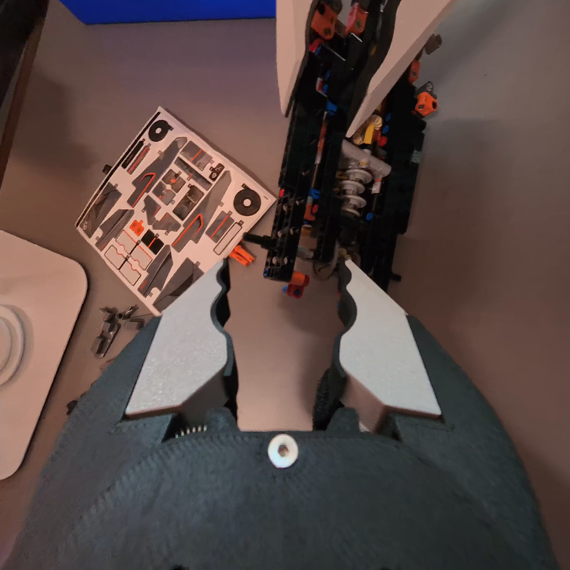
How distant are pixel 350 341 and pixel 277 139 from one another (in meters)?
0.203

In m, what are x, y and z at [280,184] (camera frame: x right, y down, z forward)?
(-0.002, -0.053, 0.126)

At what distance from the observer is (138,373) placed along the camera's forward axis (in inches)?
2.72

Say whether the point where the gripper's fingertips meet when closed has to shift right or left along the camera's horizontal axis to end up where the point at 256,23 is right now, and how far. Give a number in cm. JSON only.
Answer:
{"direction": "left", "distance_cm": 2.8}

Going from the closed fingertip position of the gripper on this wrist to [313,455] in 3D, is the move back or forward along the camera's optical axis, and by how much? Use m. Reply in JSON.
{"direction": "back", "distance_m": 0.103}

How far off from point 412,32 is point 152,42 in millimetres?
290

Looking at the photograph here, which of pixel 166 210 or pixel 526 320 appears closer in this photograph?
pixel 526 320

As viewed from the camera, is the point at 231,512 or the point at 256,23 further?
the point at 256,23

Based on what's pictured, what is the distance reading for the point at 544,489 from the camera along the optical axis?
0.151 metres

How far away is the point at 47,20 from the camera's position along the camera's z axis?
0.291 metres

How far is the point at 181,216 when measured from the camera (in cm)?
21.9

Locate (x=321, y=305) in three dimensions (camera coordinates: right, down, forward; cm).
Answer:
(2.9, 1.7, 19.1)

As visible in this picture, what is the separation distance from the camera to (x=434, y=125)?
187 millimetres

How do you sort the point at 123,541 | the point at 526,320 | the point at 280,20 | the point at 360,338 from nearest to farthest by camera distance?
1. the point at 123,541
2. the point at 360,338
3. the point at 280,20
4. the point at 526,320

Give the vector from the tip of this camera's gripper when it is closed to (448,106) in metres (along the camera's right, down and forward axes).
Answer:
(0.127, -0.124, 0.035)

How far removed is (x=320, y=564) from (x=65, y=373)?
0.301 meters

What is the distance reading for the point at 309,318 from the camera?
0.631ft

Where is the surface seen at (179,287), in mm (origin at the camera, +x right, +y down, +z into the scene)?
(-94, 3, 213)

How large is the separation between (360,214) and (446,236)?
2.90 inches

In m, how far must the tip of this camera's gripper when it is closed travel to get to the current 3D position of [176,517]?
0.125

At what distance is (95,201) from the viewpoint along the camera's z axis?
0.800ft

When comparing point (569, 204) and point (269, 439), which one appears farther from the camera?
point (569, 204)

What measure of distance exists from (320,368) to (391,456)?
0.466 ft

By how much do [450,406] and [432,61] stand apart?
259 millimetres

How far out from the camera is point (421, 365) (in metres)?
0.071

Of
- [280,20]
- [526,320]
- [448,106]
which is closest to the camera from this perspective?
[280,20]

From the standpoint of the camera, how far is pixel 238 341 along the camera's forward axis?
0.665 feet
